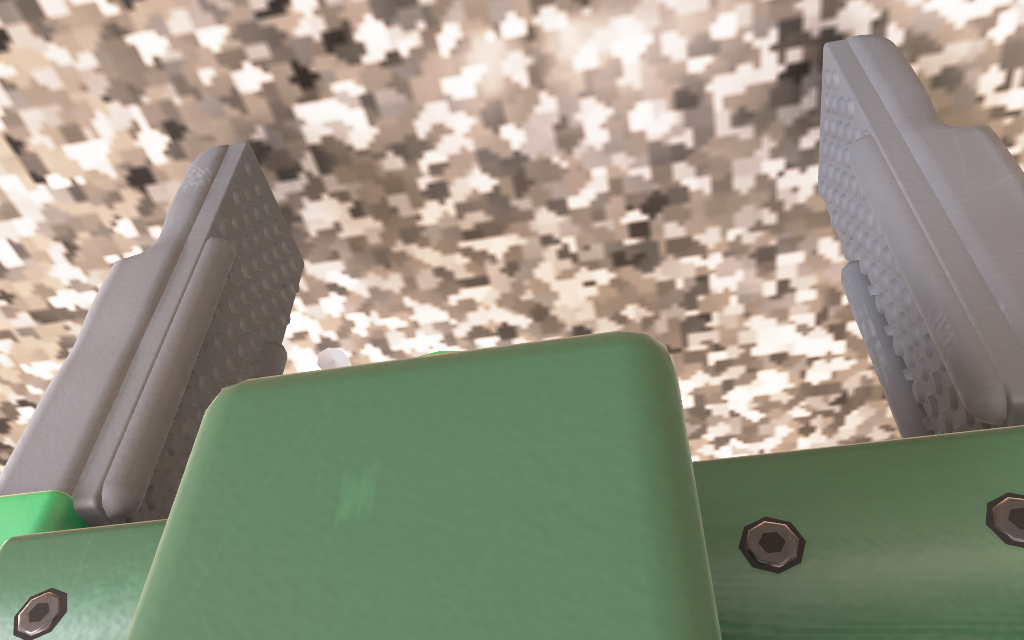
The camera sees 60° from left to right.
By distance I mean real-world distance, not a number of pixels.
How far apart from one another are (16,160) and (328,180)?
2.31 inches

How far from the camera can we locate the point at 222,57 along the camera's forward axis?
15.4 centimetres

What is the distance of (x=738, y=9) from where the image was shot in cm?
14.7

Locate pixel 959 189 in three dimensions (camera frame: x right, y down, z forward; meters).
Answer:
(0.053, -0.016, 0.107)

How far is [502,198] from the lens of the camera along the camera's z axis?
0.569ft

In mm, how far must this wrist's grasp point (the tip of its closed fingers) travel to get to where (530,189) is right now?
16

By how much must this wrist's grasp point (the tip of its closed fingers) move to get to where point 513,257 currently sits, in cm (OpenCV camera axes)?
(-0.4, 1.4, 2.8)

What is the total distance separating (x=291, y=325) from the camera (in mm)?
198

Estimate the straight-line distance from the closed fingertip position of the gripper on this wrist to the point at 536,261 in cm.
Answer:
3.2

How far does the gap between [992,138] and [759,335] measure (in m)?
0.089

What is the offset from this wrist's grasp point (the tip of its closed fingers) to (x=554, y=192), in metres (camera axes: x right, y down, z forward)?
(0.004, 0.003, 0.016)

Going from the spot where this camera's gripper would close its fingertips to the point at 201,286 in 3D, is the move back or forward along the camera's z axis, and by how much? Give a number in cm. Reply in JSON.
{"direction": "back", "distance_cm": 3.0}

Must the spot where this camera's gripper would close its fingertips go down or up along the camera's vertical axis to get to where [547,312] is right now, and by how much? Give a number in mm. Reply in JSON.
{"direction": "down", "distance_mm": 26}

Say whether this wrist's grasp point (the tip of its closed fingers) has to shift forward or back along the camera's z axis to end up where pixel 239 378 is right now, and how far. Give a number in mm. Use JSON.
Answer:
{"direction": "back", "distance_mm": 19}

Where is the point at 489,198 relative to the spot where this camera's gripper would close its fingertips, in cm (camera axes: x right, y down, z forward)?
(-0.9, 0.4, 1.8)

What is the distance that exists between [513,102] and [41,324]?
0.389ft

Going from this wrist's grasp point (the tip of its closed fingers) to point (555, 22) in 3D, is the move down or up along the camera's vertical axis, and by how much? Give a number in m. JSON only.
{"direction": "up", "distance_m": 0.022}

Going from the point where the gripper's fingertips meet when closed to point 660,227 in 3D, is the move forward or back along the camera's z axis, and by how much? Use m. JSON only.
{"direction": "forward", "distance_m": 0.022}

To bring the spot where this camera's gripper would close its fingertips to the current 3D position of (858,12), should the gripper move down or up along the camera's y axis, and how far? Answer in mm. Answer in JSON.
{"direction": "up", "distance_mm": 23}

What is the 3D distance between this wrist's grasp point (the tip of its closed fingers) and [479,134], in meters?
0.015
